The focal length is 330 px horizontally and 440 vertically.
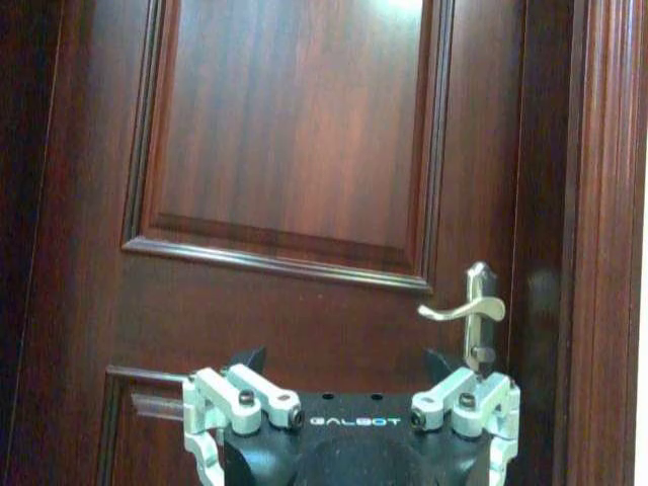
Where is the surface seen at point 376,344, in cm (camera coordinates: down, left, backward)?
(10.4, -6.3, -45.9)

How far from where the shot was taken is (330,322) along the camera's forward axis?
1.501ft

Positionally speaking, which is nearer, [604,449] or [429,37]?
[604,449]

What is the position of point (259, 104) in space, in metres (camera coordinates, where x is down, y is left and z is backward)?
(-0.151, 0.103, -0.471)

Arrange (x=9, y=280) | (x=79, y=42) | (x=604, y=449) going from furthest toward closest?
(x=79, y=42) > (x=9, y=280) > (x=604, y=449)

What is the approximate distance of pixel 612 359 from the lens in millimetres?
356

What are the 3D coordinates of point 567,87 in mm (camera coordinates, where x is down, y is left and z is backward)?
(-147, -293, -409)

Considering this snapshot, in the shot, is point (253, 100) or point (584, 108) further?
point (253, 100)

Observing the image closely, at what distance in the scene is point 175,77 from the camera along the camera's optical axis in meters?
0.465

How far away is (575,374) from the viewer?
362mm

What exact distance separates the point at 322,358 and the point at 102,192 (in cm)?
34.8

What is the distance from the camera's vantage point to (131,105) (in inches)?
18.03

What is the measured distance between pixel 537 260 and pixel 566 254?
44 millimetres

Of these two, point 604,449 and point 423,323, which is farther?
point 423,323

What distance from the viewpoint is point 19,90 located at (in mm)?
397

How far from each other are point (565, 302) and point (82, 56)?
2.195 ft

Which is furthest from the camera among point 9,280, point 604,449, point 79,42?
point 79,42

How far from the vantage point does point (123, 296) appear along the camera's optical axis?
17.47 inches

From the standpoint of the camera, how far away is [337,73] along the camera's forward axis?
0.480 metres

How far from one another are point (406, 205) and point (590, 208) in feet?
0.695

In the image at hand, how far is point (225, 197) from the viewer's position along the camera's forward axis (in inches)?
18.13

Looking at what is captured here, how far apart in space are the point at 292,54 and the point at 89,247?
346mm

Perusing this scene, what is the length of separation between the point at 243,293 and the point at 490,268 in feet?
1.153
